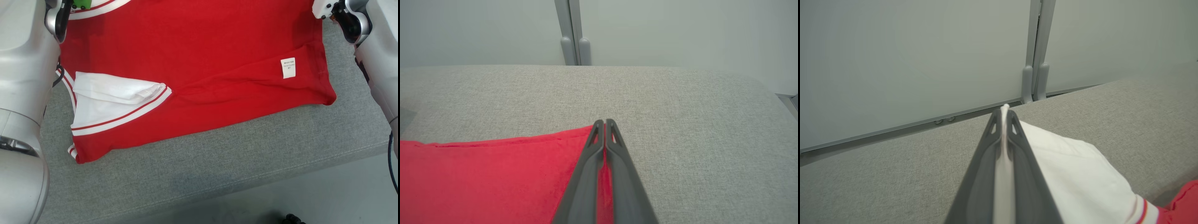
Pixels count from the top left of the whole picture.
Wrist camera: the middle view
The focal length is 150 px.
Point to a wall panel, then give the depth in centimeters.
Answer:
[648,31], 49.5 centimeters

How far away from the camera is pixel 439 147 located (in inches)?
6.87

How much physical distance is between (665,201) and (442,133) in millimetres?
282

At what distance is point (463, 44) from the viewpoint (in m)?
0.583

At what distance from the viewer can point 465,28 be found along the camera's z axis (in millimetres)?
532

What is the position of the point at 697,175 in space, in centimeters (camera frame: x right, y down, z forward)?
(11.2, 7.3, 17.3)

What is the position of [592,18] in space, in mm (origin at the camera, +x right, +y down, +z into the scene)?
(-22, -293, 479)

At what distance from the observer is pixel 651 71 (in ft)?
0.916

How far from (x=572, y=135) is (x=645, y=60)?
0.506 metres

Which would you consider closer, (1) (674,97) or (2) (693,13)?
(1) (674,97)

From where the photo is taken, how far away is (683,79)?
0.875 feet

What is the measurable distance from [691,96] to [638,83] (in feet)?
0.281

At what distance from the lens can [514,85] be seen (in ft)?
0.805

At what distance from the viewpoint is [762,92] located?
265 mm

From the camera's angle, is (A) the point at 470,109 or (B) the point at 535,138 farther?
(A) the point at 470,109

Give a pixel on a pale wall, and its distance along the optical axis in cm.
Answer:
(493, 31), 53.6 cm

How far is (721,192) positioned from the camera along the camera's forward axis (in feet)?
0.539

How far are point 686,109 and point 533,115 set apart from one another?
21.9 centimetres

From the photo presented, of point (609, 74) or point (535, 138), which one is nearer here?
point (535, 138)
